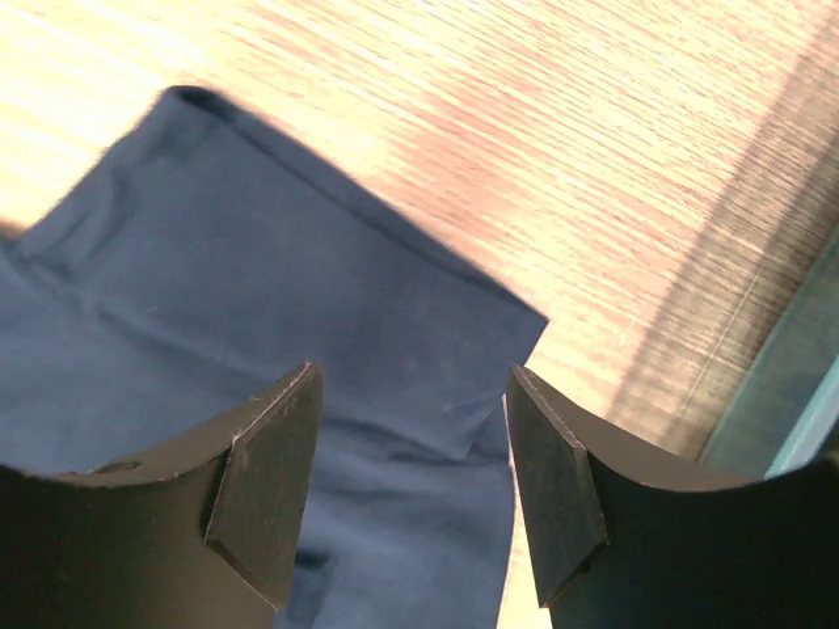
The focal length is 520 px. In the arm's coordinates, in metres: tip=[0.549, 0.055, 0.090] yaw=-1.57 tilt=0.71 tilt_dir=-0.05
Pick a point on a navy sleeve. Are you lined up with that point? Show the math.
Navy sleeve: pixel (262, 302)
Where the gripper would land, going straight down: (406, 328)
Error right in the image ≈ -0.060 m
Error up in the image ≈ 0.012 m
Image right, in the arm's axes = (cos(yaw), sin(yaw)) = (cos(-1.57), sin(-1.57)) = (0.001, -1.000)
Image up, in the arm's axes = (-sin(yaw), cos(yaw)) = (1.000, 0.001)
Move = error right × image right + error up × image up = -0.060 × (0.001, -1.000) + 0.012 × (1.000, 0.001) = (0.012, 0.060) m
Target = tip + move = (0.549, 0.055) + (0.012, 0.060) = (0.561, 0.115) m
Length of the move = √(0.012² + 0.060²) = 0.061 m
Lined up (within 0.02 m)? 0.061 ≥ 0.02, so no
